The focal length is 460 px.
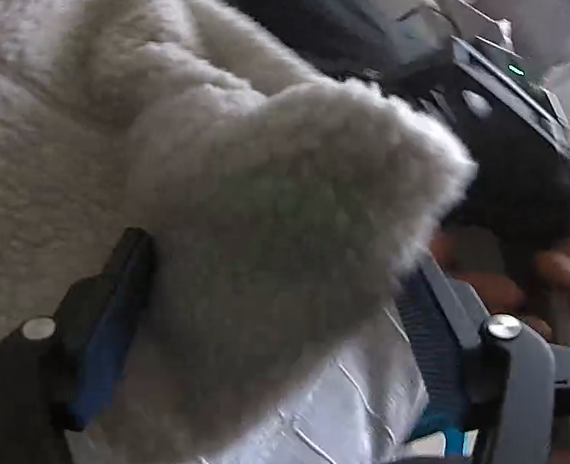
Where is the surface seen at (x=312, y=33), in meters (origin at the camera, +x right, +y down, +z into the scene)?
(0.030, -0.206, 0.445)

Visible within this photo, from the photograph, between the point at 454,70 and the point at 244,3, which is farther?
the point at 244,3

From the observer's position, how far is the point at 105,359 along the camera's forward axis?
87 mm

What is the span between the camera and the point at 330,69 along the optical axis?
44.9cm

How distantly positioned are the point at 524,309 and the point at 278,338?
164mm

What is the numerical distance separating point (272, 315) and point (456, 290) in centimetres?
4.6

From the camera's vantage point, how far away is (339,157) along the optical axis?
10.7 centimetres

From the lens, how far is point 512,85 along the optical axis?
18.1 cm

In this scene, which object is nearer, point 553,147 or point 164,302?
point 164,302

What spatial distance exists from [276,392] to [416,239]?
0.176ft

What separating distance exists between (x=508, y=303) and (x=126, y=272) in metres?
0.19

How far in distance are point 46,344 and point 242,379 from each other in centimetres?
5.6

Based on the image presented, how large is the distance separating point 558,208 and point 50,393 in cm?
22.5

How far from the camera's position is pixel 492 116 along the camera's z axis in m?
0.19

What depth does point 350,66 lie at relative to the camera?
45.2cm

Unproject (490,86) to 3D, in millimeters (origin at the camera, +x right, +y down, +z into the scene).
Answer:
(91, -60, 178)

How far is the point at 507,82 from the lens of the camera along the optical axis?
0.593 ft

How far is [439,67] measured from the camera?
0.18m

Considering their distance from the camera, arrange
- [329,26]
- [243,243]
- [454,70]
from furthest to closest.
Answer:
[329,26], [454,70], [243,243]

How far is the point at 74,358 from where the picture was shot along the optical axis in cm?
7.6

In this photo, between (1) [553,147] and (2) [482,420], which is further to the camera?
(1) [553,147]

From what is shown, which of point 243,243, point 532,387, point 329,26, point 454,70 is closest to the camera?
point 532,387

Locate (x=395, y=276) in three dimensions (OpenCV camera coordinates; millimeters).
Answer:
(26, 11, 106)
